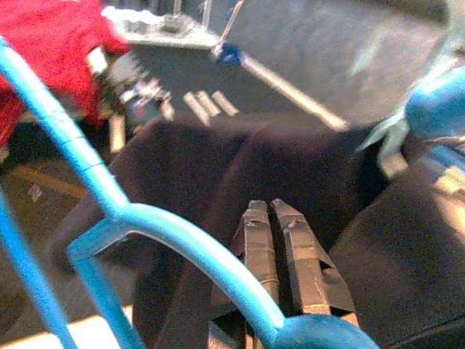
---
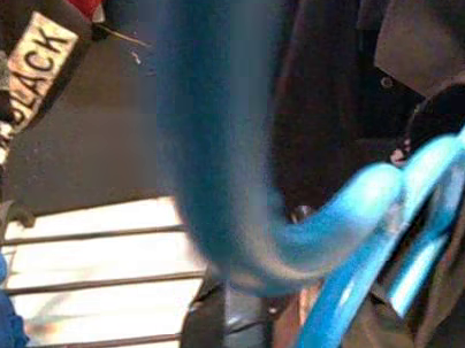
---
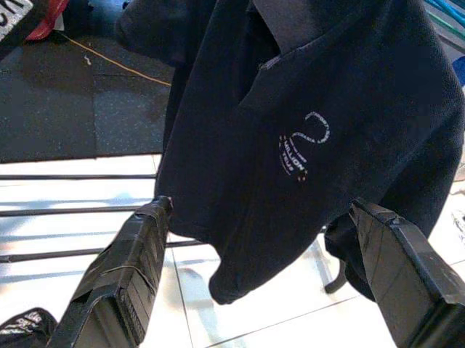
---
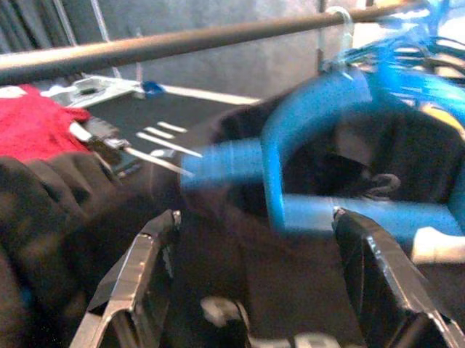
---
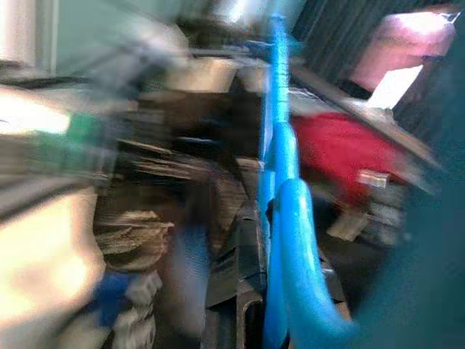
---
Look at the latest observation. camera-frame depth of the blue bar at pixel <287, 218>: 5.6 cm
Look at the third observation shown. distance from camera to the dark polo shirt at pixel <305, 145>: 35.1 cm
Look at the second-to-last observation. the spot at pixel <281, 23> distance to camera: 33.7 cm
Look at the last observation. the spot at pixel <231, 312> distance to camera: 6.2 cm
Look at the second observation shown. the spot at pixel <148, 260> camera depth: 97.0 cm
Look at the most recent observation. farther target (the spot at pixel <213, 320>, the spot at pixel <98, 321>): The spot at pixel <98, 321>
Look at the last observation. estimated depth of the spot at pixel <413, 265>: 4.6 cm
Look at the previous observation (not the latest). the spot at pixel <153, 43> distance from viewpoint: 24.2 cm
